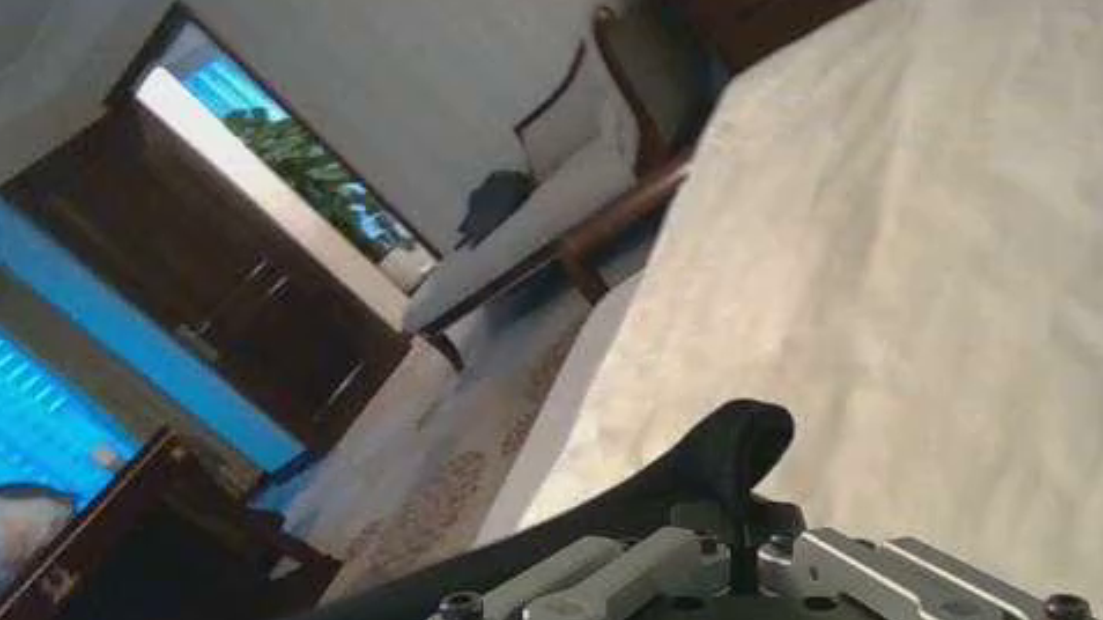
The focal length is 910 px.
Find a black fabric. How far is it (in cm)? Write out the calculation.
Location: (500, 193)
Opposite edges: (461, 234), (521, 174)
Span in pixels = sqrt((521 - 461)^2 + (234 - 174)^2) = 85 px
Physical span ≈ 42.0 cm
Distance = focal length * physical span / span in pixels = 910 * 42.0 / 85 = 449.6 cm
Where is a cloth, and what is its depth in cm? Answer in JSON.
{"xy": [1064, 234], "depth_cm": 69.9}
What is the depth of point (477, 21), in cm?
395.3
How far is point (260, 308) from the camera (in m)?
4.911
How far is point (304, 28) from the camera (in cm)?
417.7
